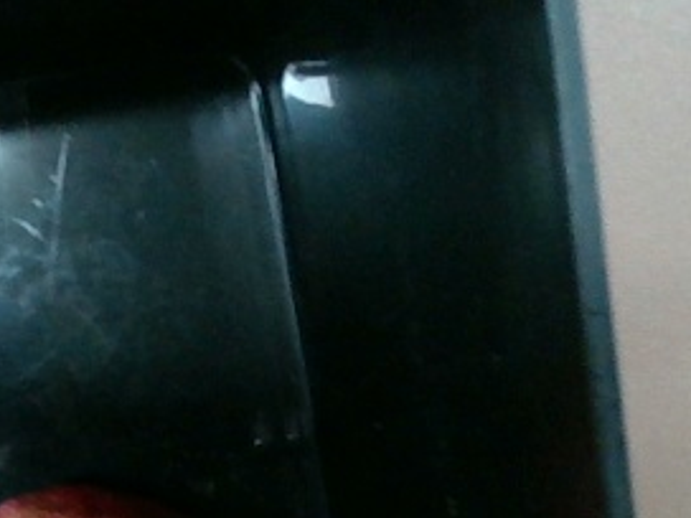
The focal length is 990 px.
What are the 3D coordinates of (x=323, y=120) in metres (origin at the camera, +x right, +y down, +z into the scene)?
(-0.005, -0.025, 0.186)

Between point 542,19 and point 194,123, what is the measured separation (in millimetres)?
99

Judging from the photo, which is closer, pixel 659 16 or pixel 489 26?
pixel 489 26

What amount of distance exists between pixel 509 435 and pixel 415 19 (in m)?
0.061

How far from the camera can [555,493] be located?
5.48 inches

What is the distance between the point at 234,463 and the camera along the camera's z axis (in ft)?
0.688

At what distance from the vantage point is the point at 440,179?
15.2 centimetres

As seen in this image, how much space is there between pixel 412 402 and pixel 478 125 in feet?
0.178

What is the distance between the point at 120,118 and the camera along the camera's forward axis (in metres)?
0.201

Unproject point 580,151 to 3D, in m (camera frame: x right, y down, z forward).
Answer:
(0.027, -0.012, 0.125)

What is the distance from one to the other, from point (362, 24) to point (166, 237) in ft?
0.212

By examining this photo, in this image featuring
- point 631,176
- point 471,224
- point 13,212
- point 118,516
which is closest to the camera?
point 471,224

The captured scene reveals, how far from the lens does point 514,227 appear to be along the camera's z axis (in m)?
0.136

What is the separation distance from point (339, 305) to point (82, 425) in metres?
0.059

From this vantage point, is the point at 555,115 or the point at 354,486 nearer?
the point at 555,115

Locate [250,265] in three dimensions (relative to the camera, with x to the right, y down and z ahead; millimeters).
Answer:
(-20, 2, 211)

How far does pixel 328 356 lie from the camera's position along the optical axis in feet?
0.667

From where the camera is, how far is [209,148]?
0.207 m

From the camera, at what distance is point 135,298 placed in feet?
0.664

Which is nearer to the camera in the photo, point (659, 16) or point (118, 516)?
point (118, 516)

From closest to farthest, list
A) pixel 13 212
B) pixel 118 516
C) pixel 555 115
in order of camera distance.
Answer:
pixel 555 115 → pixel 118 516 → pixel 13 212

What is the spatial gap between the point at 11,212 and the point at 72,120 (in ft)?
0.072

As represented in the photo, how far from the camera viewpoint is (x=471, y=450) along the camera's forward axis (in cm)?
15.9
